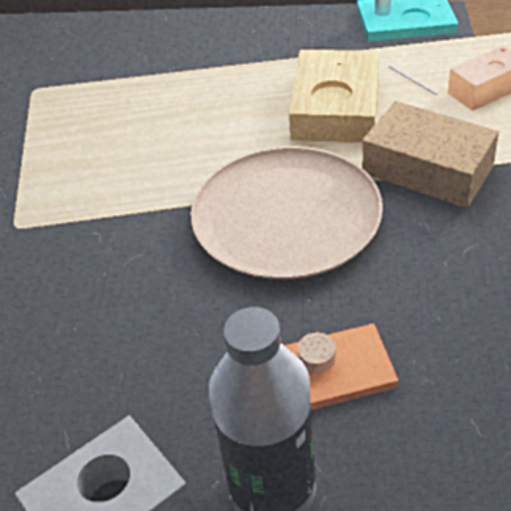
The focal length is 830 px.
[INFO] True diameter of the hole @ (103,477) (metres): 0.03 m
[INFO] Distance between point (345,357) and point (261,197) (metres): 0.20 m
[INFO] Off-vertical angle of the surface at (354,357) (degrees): 90°
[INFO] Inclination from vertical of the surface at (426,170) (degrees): 1°
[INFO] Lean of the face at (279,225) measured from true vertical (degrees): 90°
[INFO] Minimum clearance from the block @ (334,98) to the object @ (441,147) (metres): 0.01 m
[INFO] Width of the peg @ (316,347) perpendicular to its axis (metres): 0.03 m
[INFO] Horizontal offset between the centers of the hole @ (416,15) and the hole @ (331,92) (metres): 0.21 m
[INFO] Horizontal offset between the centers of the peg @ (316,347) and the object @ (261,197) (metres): 0.17 m
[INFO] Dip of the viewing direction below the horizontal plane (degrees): 46°
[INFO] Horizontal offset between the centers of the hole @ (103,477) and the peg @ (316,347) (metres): 0.18 m
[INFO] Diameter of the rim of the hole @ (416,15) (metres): 0.04 m
